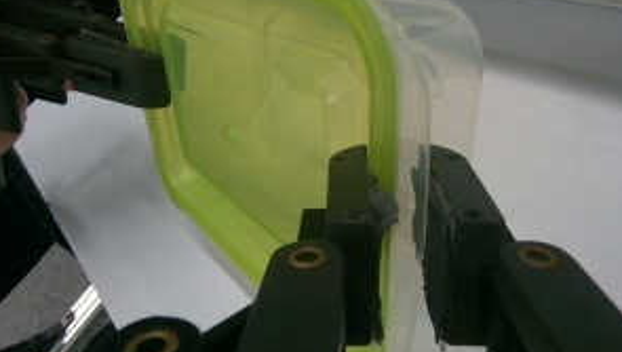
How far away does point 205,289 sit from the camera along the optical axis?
249 millimetres

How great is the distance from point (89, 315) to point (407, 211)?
56.49 inches

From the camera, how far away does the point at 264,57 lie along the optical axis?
0.161m

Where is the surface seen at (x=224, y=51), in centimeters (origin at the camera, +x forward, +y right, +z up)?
(17.1, -3.1, 4.6)

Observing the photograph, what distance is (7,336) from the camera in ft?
4.819

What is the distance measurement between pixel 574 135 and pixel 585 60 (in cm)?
4.2

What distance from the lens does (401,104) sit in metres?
0.082

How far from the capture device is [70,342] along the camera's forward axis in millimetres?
1315

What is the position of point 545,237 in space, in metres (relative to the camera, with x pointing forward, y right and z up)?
(0.174, 0.093, -0.024)

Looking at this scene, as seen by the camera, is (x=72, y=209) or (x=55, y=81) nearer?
(x=55, y=81)

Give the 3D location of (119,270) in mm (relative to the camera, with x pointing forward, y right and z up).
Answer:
(290, -114, -57)

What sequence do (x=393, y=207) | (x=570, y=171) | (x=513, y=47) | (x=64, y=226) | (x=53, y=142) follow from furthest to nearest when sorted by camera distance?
(x=53, y=142), (x=64, y=226), (x=513, y=47), (x=570, y=171), (x=393, y=207)

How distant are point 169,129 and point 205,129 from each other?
0.032m

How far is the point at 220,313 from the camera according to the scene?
0.773 feet

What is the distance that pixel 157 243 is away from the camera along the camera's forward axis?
0.939ft

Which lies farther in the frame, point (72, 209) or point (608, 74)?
point (72, 209)

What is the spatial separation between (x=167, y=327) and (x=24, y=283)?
69.88 inches

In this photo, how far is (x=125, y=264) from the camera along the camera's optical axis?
290 mm

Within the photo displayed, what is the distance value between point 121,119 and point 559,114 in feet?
1.064

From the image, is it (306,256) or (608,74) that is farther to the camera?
(608,74)

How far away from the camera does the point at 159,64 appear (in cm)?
18.6

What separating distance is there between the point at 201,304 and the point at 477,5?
0.222 m

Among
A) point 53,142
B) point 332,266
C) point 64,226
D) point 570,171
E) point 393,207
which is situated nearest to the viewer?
point 332,266
